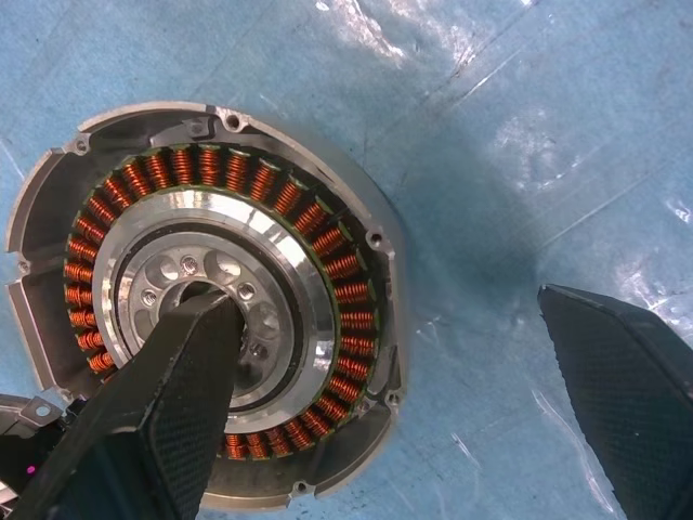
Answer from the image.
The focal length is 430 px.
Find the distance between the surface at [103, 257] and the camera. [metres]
About 0.099m
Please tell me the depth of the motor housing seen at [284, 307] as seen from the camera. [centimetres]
About 9.4cm
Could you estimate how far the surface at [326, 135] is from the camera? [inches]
About 4.2in
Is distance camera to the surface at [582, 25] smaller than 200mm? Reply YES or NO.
YES
